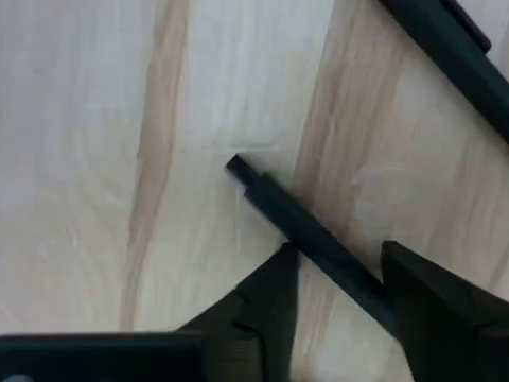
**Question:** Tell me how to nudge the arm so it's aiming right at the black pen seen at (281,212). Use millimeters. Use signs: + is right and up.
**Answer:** [-16, +21]

